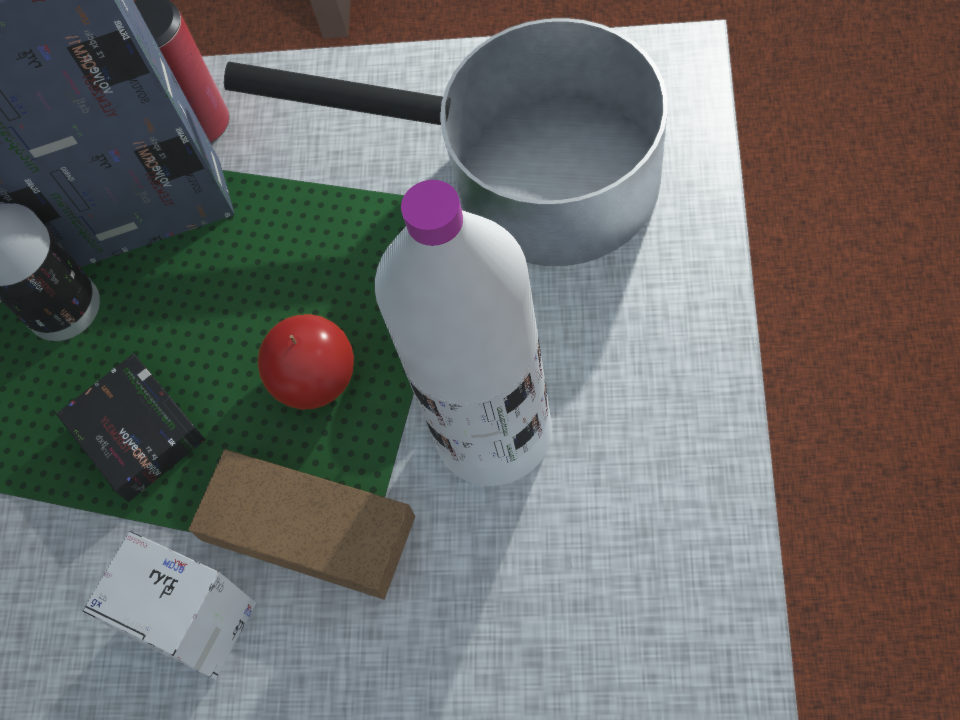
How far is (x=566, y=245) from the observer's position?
90.2 cm

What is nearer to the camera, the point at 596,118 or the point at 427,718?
the point at 427,718

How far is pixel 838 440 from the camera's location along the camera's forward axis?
1.767 m

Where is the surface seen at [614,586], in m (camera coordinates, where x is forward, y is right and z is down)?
(0.820, 0.094, 0.158)

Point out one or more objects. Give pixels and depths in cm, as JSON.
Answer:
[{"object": "bottle", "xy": [466, 336], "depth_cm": 64.7}, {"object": "pot", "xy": [529, 131], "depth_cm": 98.5}]

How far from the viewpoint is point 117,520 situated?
0.883m

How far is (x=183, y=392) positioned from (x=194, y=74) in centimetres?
25.8

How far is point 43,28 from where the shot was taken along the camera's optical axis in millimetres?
755

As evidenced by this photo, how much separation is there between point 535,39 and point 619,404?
0.298 m

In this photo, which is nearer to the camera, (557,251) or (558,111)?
(557,251)

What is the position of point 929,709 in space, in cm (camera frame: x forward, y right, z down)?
(159.3, 60.7, 47.2)

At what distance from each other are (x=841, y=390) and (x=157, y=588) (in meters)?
1.288

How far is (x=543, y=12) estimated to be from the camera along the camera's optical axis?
2177 mm

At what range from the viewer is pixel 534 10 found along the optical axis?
218.1 centimetres

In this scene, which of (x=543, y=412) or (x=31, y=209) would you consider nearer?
(x=543, y=412)

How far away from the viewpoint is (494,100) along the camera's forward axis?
38.32 inches

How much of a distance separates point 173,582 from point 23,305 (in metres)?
0.272

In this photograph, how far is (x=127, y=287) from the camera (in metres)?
0.968
